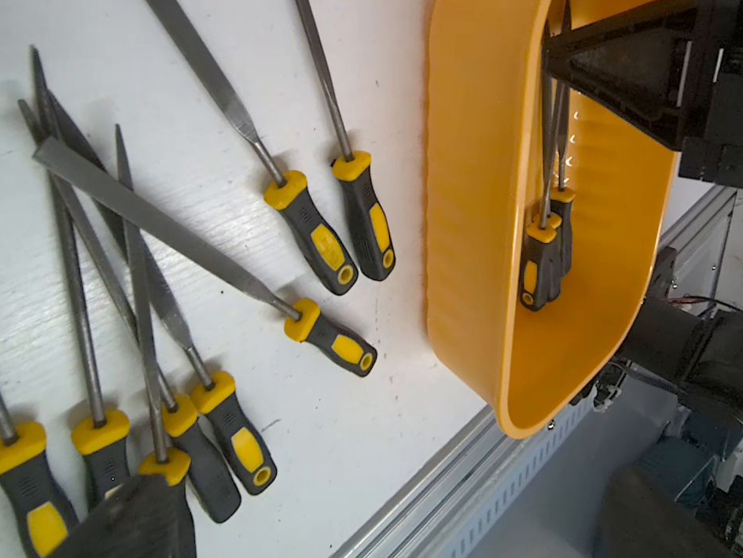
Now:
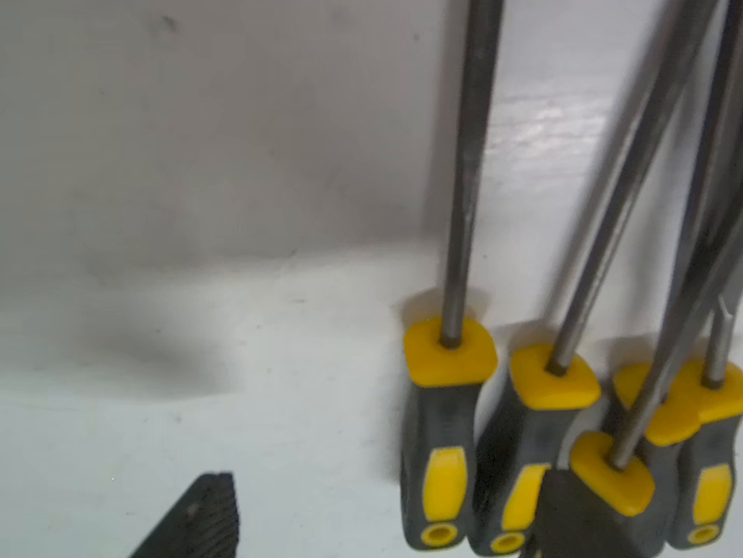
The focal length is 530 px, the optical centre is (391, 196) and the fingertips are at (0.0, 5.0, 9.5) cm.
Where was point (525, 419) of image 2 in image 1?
[90, 462]
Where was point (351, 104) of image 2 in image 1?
out of view
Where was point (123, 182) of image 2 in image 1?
out of view
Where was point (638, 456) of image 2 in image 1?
[177, 448]
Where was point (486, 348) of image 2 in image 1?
[37, 432]
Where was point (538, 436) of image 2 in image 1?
[104, 469]
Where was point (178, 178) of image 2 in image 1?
out of view
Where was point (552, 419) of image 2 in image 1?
[107, 453]
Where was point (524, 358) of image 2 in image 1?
[79, 429]
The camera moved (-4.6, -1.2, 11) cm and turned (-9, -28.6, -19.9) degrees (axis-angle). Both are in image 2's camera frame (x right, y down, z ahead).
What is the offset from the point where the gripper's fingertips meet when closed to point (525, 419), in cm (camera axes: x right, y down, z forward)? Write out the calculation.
In image 1: (90, 462)
Lens distortion: small
Without the rotation = (90, 462) rotated by (9, 28.6, 19.9) degrees = (341, 281)
Disparity in x = 341 - 525 = -184 px
Pixels from centre = 341 - 391 = -50 px
Depth = (focal length · move right - pixels from centre · move ahead) / disparity = (530 · (-4.6) - (-50) · 11) / (-184) = (-2438 - (-550)) / (-184) = -1888 / (-184) = 10.3 cm
Right of the camera ≈ 2.6 cm
Down from the camera ≈ 4.1 cm
Offset = (right, down, depth) - fingertips = (2.6, 4.1, 10.3) - (0.0, 5.0, 9.5) = (2.6, -0.9, 0.8) cm
Between the fingers? maybe
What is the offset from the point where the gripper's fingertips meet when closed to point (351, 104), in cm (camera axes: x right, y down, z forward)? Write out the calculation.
In image 1: out of view, so can't triangulate
Estimated depth ≈ 7.6 cm
Right of the camera = (x - centre x) · depth / focal length = (351 - 391) · 7.6 / 530 = -0.6 cm
Down from the camera = (y - centre y) · depth / focal length = (104 - 196) · 7.6 / 530 = -1.3 cm
Offset = (right, down, depth) - fingertips = (-0.6, -1.3, 7.6) - (0.0, 5.0, 9.5) = (-0.6, -6.3, -1.9) cm
Between the fingers? no
